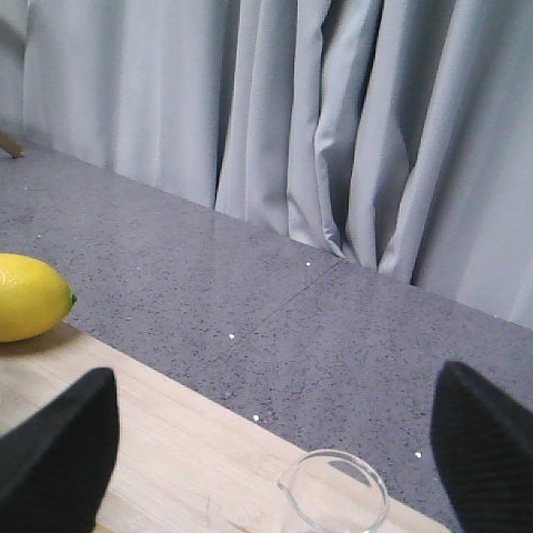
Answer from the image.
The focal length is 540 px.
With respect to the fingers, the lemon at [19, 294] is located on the left.
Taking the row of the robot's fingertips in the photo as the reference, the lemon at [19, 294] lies above it.
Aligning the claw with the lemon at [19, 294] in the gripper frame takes 18.0cm to the left and 8.8cm down.
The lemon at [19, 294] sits 37.9cm from the camera.
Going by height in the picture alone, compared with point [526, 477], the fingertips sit higher.
